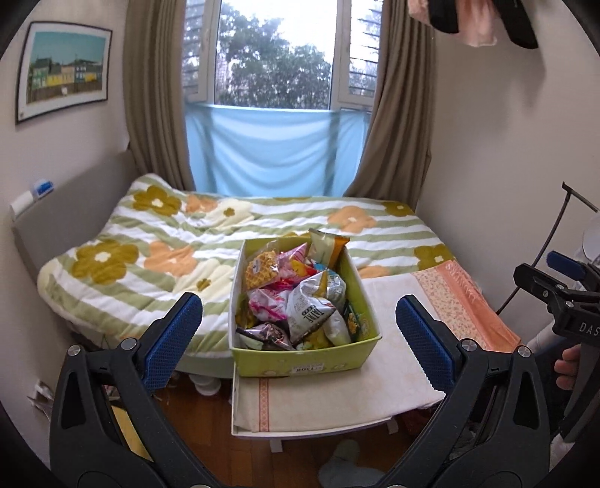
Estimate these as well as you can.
1. Which has the larger depth value, point (389,224) or the snack box at (300,362)?
point (389,224)
2. In this photo, does point (241,83) lie less than 2.9 metres from the point the shot was taken from?
yes
3. Range to point (240,187) in m?
1.347 metres
4. What's the depth to point (235,301) in m?
0.341 metres
